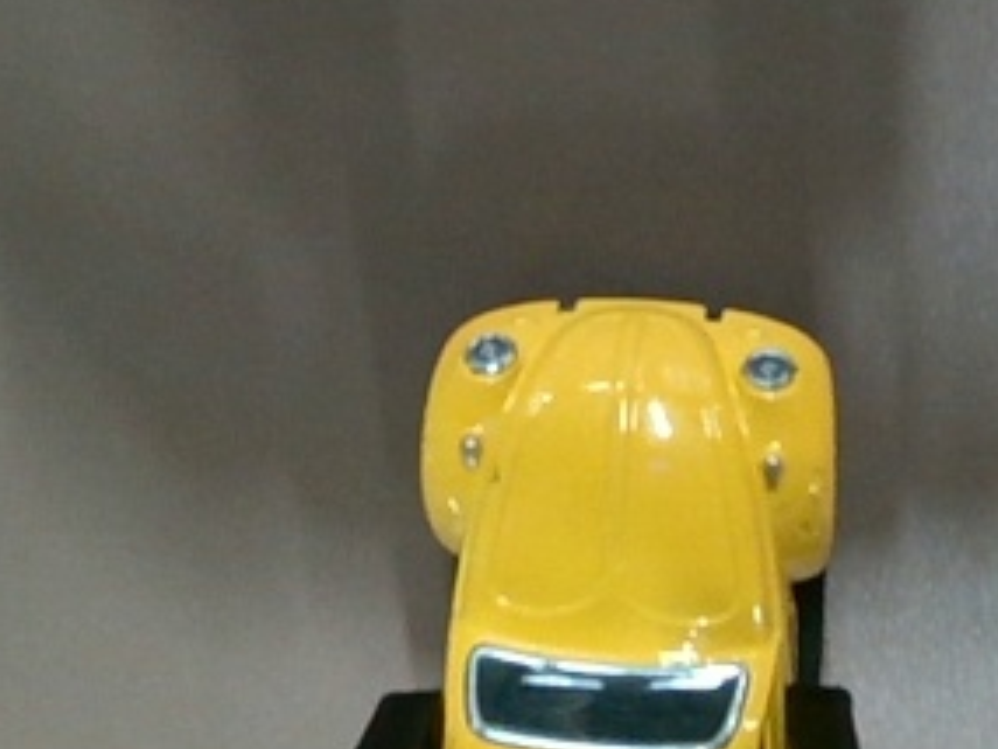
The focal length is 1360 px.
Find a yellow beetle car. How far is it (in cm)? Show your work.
Location: (632, 456)
Opposite edges: (449, 696), (779, 696)
Apparent span = 779 - 449 = 330 px
True span: about 3.3 cm
Depth = focal length * true span / apparent span = 1360 * 3.3 / 330 = 13.6 cm
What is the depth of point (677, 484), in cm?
13.8
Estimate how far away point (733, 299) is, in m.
0.16
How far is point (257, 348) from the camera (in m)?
0.16
